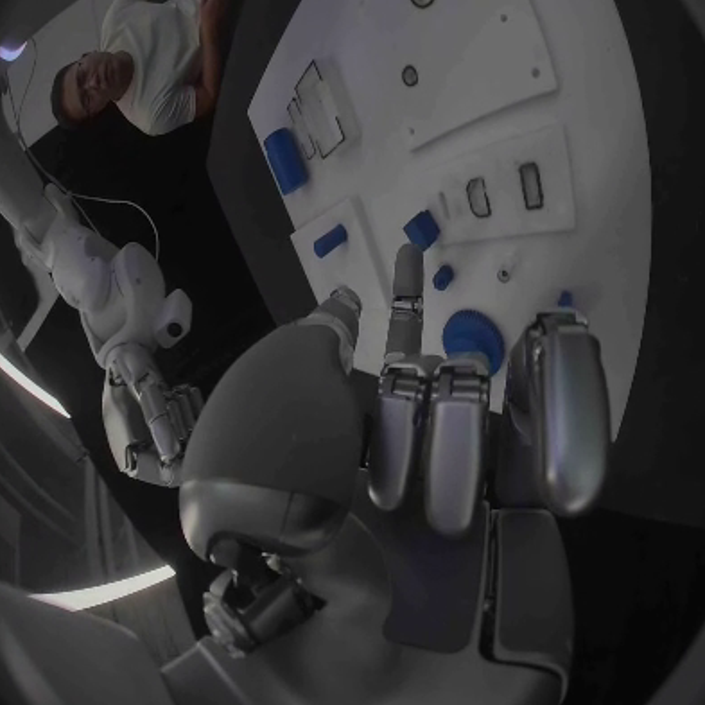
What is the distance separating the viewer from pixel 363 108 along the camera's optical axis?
161 mm

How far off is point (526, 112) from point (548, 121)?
0.01 meters

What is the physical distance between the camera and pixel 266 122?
0.24m

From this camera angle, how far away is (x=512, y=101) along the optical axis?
0.09m

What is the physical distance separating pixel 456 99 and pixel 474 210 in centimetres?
6.0

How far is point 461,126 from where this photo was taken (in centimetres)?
11.8

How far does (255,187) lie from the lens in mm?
354

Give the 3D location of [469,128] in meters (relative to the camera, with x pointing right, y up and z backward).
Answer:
(0.074, 0.114, -0.119)

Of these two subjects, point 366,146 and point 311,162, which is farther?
point 311,162

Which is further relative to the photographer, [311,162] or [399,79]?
[311,162]

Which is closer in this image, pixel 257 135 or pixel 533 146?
pixel 533 146

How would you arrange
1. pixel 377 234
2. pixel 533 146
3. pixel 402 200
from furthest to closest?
pixel 377 234 → pixel 402 200 → pixel 533 146

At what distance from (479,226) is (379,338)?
0.582 ft

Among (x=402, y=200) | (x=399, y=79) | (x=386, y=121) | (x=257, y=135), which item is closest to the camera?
(x=399, y=79)

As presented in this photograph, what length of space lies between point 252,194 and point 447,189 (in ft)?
1.17

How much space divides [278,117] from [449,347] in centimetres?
27.7

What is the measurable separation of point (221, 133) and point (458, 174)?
447 millimetres

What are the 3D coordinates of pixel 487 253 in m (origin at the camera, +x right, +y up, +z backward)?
(0.099, 0.057, -0.157)

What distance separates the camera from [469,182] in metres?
0.13

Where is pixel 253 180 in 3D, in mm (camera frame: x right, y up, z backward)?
(-165, 224, -346)

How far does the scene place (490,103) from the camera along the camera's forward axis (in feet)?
0.32

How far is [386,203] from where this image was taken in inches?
7.80

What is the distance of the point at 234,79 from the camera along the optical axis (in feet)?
0.82
